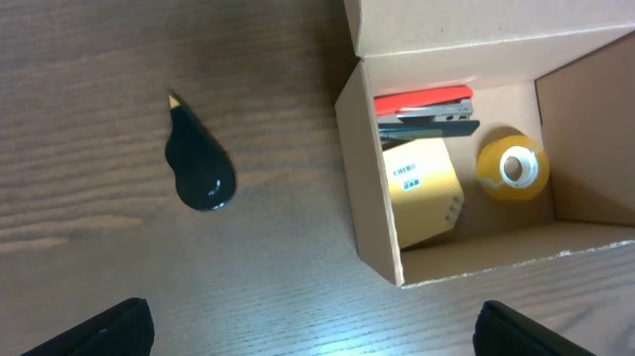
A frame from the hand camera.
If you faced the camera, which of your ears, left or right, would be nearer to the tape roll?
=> Left
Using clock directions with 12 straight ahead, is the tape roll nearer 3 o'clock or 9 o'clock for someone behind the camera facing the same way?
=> 3 o'clock
